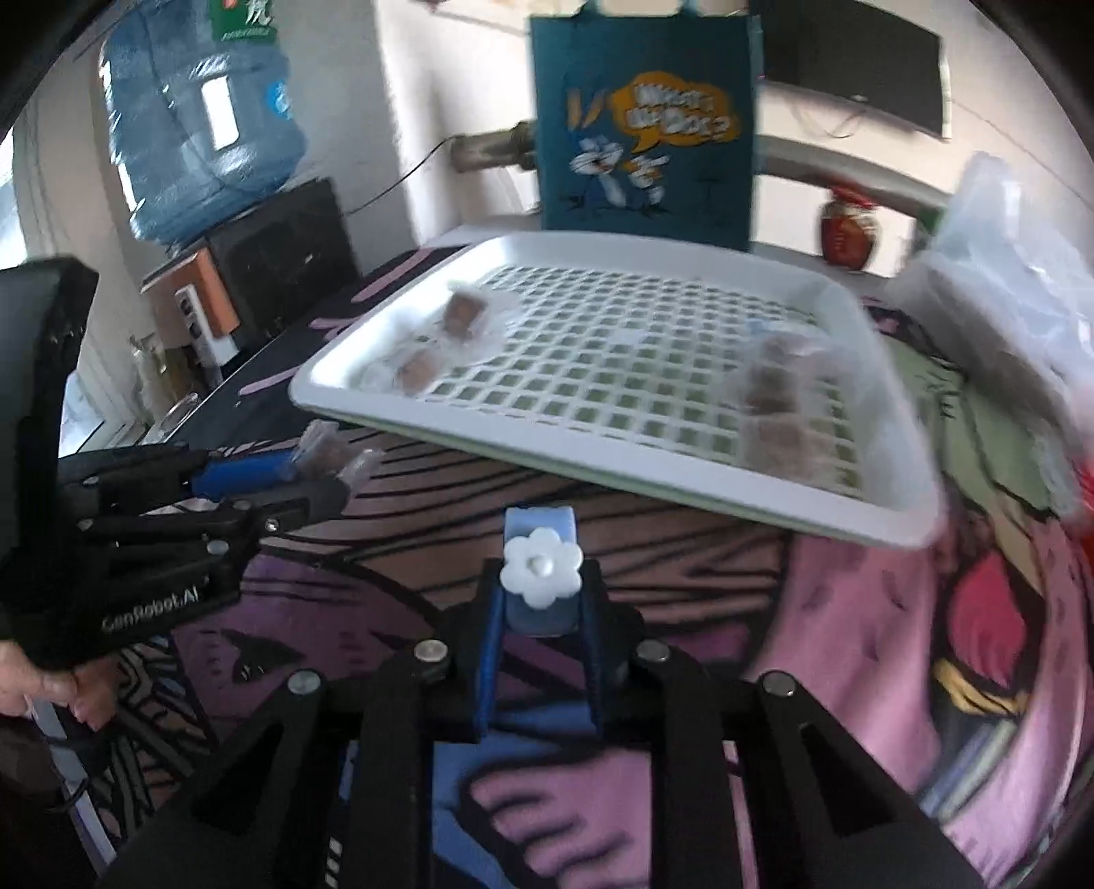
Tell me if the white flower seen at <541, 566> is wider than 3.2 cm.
No
